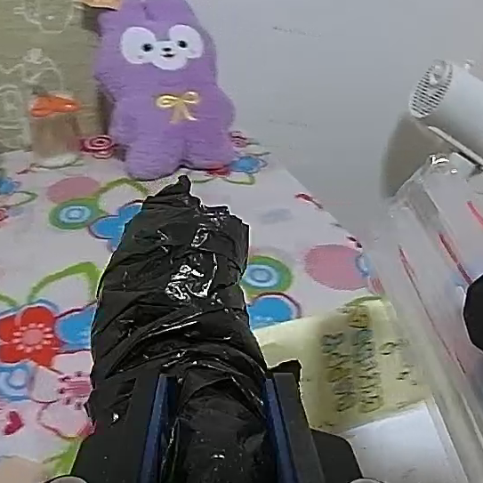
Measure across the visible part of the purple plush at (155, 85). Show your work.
True span ≈ 11.8 cm
Opposite edges: (111, 97), (216, 71)
Apparent span = √((216 − 111)² + (97 − 71)²) = 108 px
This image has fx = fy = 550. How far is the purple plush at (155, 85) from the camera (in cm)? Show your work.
Depth = focal length × true span ÷ apparent span = 550 × 11.8 ÷ 108 = 60.1 cm
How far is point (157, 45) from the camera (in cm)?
55.8
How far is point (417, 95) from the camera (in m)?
0.71
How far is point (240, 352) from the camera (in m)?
0.12
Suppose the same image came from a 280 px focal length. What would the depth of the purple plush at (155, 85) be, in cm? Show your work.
Depth = focal length × true span ÷ apparent span = 280 × 11.8 ÷ 108 = 30.6 cm
